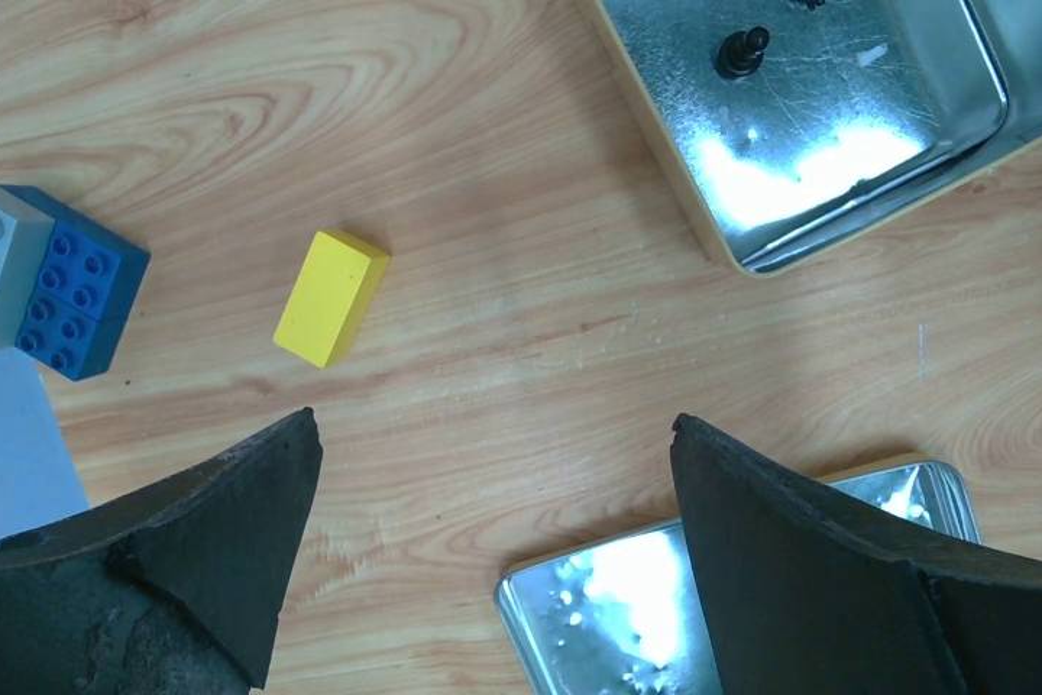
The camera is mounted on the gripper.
1. Please work out how wide the yellow block is. Give it in m. Leave out the unit.
0.029
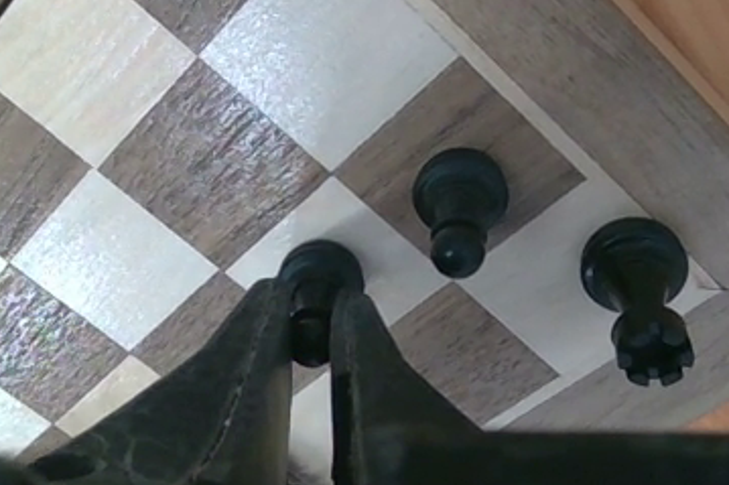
2. Please work out how wide the black pawn @ column 459, row 193 is. Give it in m. Leave out the unit.
0.014
